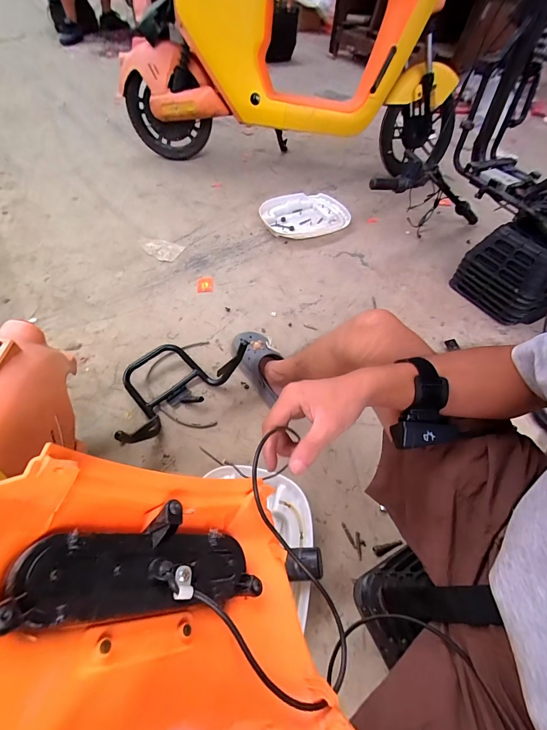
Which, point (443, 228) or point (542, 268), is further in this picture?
point (443, 228)

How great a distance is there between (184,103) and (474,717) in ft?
5.92

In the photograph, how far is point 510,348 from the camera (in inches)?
14.52

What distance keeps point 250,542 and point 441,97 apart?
71.20 inches

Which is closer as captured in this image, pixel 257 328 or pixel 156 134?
pixel 257 328

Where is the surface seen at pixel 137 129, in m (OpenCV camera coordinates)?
(-0.619, -1.076, 1.473)

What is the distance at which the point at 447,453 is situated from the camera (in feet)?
1.26

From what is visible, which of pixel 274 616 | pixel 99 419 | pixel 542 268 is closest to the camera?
pixel 274 616

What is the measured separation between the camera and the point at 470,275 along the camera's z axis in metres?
1.04

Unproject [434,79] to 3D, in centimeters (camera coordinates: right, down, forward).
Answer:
(62.6, -111.0, 125.4)

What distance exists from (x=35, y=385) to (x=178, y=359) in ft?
1.42

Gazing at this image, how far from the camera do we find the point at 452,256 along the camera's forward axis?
4.044 ft

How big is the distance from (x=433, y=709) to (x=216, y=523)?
0.943ft

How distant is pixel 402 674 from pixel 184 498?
0.34m

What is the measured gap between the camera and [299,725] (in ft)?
0.71

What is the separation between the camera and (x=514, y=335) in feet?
3.29

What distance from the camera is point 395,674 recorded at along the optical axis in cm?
36.2

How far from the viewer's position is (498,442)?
0.38 metres

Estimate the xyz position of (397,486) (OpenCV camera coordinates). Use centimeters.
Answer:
(16.3, 15.9, 42.4)

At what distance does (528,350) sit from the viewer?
33.9 centimetres

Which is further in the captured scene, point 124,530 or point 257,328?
point 257,328

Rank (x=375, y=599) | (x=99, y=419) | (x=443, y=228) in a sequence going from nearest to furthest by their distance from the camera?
1. (x=375, y=599)
2. (x=99, y=419)
3. (x=443, y=228)

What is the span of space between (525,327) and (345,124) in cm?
113.1
